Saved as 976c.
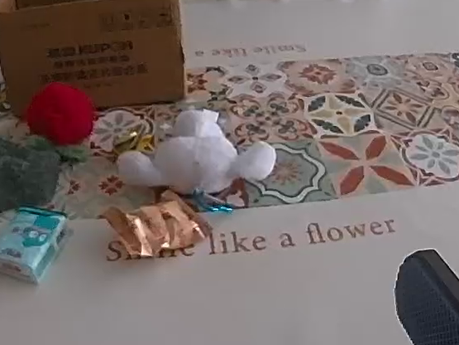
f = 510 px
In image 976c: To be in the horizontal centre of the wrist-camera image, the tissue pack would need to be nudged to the right.
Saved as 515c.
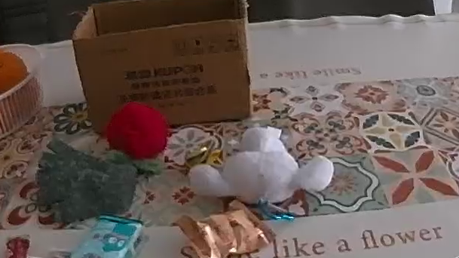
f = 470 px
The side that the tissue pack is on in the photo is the left.
